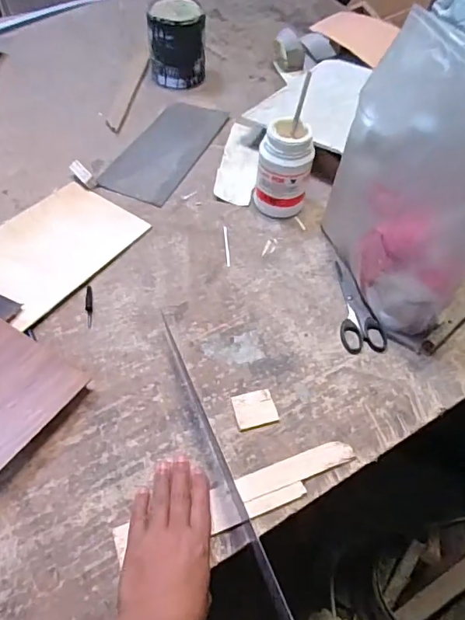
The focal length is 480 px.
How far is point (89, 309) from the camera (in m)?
0.620
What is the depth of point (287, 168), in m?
0.682
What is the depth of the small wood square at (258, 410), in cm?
54.8
